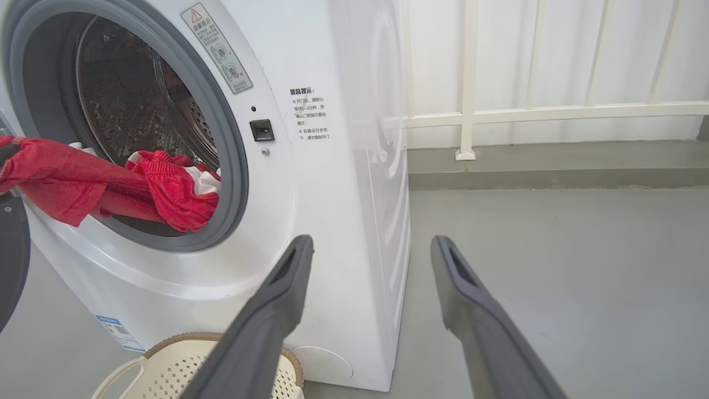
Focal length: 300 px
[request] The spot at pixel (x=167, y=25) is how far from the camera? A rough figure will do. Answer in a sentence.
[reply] Looking through the camera, the spot at pixel (x=167, y=25) is about 10in away.
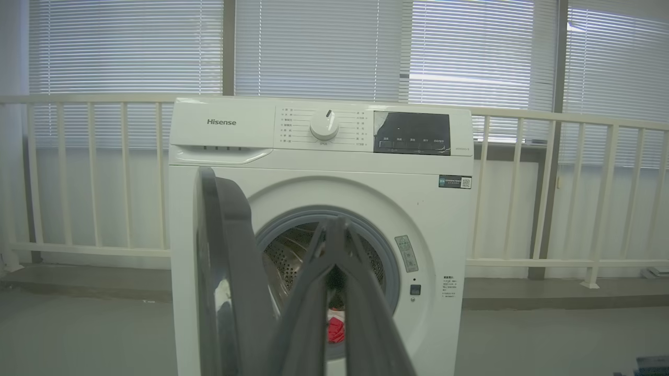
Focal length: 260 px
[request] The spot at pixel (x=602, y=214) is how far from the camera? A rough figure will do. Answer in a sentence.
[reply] Looking through the camera, the spot at pixel (x=602, y=214) is about 50in away.
